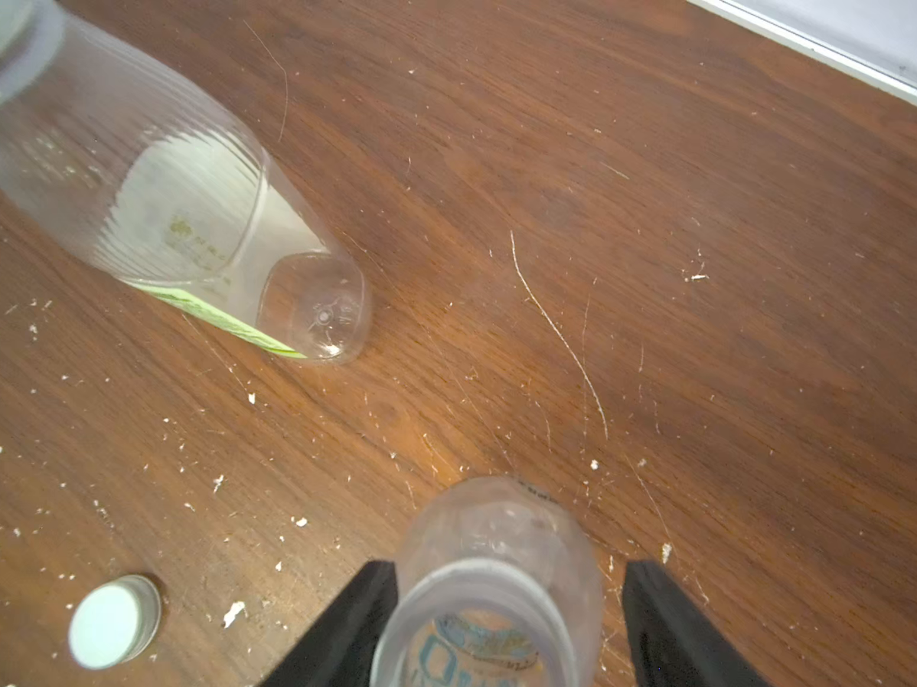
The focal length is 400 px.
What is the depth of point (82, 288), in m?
0.279
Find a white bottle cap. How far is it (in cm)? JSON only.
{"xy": [113, 628], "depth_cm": 21.4}
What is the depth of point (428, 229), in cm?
28.2
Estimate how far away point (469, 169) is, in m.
0.294
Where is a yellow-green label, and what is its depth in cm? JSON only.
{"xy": [180, 298], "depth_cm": 14.8}
